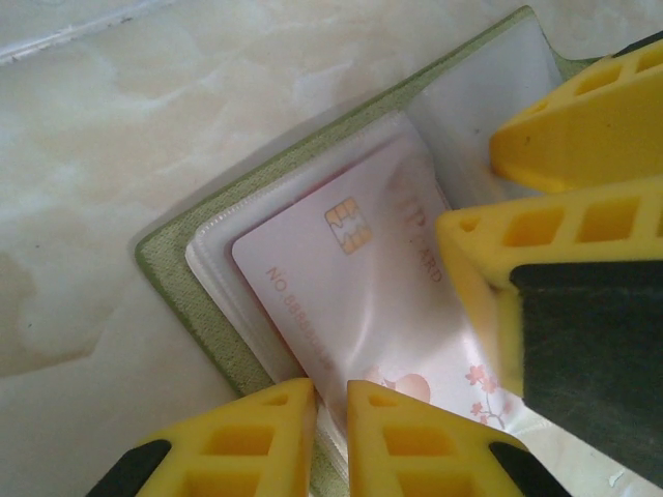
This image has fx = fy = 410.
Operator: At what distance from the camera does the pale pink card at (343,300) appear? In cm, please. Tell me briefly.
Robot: About 9.7 centimetres from the camera.
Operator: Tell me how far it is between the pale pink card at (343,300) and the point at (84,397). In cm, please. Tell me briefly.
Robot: Around 5.7 centimetres, point to point.
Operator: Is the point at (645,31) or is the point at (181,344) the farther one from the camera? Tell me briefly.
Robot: The farther one is the point at (645,31).
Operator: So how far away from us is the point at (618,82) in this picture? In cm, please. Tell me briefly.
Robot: 9.1 centimetres from the camera.
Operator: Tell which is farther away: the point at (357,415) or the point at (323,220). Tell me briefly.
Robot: the point at (323,220)
